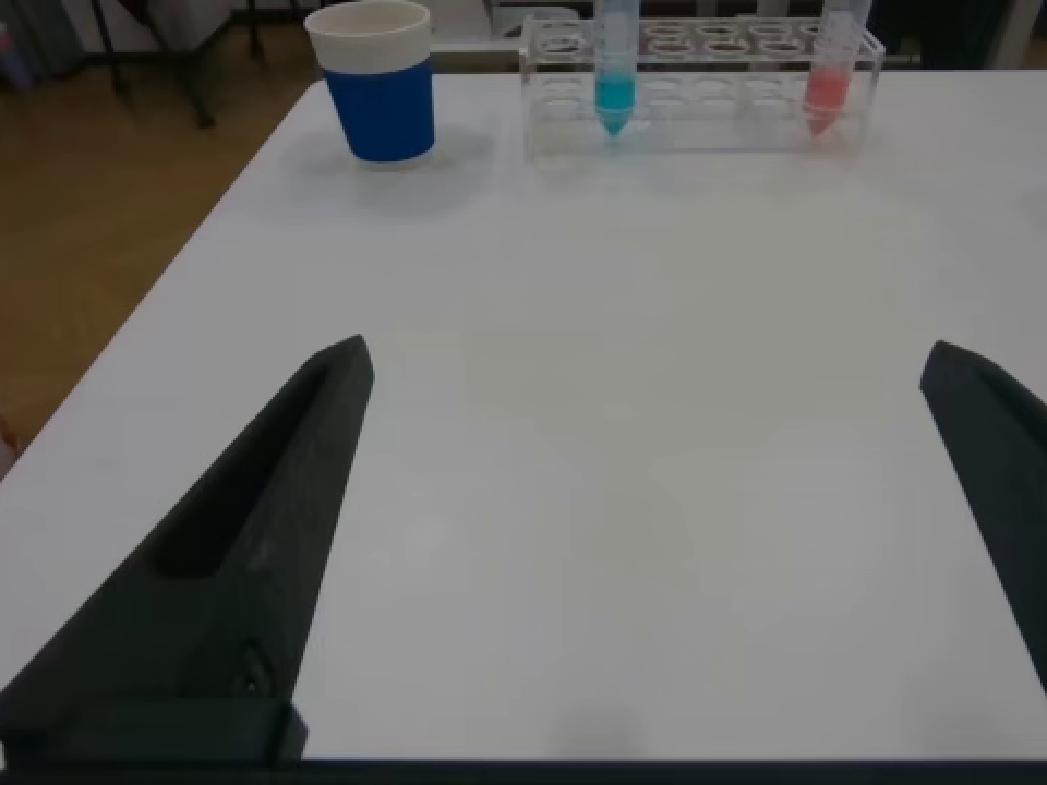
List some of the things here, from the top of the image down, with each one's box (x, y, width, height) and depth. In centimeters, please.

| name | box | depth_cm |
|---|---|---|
| blue paper cup | [305, 0, 129, 166] | 42.6 |
| tube with blue liquid | [593, 0, 48, 137] | 45.2 |
| tube with red liquid | [803, 0, 69, 137] | 45.1 |
| clear plastic tube rack | [519, 17, 367, 142] | 57.5 |

